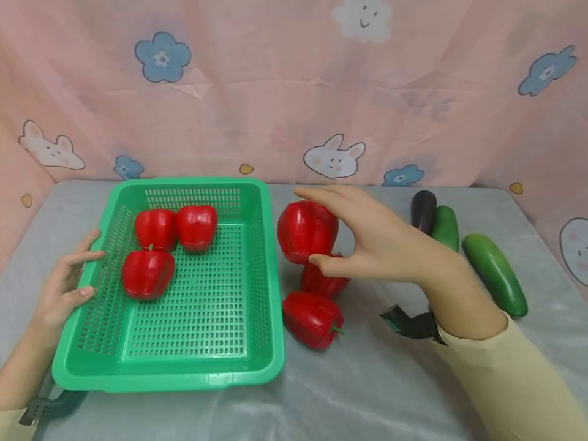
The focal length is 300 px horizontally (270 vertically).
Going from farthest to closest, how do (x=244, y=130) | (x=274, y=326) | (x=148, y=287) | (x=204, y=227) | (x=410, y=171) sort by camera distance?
1. (x=410, y=171)
2. (x=244, y=130)
3. (x=204, y=227)
4. (x=148, y=287)
5. (x=274, y=326)

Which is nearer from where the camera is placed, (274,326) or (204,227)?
(274,326)

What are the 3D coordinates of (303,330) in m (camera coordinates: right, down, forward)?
(0.013, 0.171, 0.420)

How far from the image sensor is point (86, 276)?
1.225 ft

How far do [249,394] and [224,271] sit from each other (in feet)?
0.676

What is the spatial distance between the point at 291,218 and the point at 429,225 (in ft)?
1.107

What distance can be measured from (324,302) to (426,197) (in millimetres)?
342

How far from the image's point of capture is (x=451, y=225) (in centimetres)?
60.2

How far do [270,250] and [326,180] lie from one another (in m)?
0.307

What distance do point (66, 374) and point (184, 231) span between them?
0.849ft

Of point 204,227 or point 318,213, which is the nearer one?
point 318,213

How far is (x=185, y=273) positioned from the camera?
0.494 m

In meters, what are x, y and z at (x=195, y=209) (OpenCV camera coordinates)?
(-0.168, -0.021, 0.490)

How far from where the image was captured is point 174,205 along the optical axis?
0.520m

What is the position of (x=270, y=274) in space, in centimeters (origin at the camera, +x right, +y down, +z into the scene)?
(-3.2, 8.3, 40.8)

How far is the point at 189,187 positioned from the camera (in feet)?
1.715

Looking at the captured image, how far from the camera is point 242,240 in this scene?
553 millimetres

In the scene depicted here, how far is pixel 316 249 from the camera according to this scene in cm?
36.6

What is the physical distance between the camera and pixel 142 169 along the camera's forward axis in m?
0.603

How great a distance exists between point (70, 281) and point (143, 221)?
0.473 feet

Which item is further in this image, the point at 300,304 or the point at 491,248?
the point at 491,248

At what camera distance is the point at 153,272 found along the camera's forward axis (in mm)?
422

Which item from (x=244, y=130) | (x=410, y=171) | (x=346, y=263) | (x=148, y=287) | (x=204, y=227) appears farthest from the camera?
(x=410, y=171)
